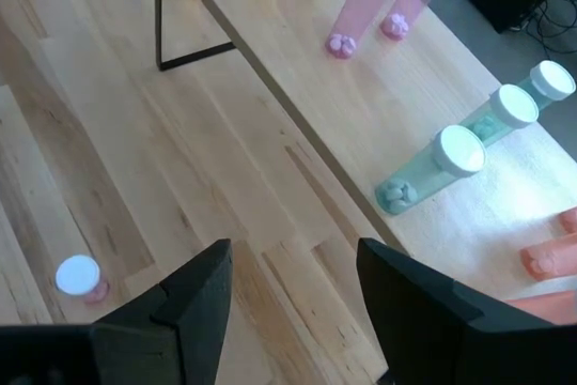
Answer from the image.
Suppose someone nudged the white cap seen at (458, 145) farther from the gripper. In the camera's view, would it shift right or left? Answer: Right.
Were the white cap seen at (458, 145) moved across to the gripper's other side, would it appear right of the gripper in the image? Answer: No.
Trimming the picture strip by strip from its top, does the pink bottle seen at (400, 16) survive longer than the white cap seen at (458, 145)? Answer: No.
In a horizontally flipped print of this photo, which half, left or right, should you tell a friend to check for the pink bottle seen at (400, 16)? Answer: Left.
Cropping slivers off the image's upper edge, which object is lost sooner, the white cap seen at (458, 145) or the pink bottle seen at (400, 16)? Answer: The pink bottle.
